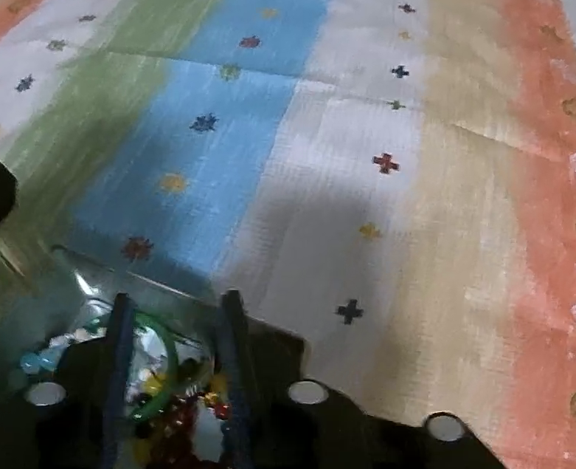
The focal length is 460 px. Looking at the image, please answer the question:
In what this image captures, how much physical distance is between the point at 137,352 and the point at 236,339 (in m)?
0.170

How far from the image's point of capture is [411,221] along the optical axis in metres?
0.302

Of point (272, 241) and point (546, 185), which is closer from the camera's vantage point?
point (272, 241)

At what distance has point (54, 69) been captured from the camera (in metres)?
0.370

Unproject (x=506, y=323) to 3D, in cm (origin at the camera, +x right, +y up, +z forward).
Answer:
(14.5, -5.8, 27.0)

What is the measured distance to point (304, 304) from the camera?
272mm

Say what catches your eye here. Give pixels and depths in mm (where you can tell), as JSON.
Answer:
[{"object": "green bangle", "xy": [164, 383]}, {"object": "jewelry", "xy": [186, 428], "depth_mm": 228}]

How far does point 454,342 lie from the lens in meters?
0.262

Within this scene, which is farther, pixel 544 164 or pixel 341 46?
pixel 341 46

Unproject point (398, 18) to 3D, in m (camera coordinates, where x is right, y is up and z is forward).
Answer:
(0.124, 0.217, 0.425)

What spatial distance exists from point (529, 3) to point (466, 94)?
0.254 m

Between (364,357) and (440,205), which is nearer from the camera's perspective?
(364,357)

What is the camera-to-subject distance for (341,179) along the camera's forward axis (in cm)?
31.7

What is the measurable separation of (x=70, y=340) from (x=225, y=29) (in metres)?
0.322

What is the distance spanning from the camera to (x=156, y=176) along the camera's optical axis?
1.037 ft

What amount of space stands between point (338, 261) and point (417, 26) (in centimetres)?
28.0

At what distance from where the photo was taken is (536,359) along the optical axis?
0.258 meters

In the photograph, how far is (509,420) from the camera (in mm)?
237
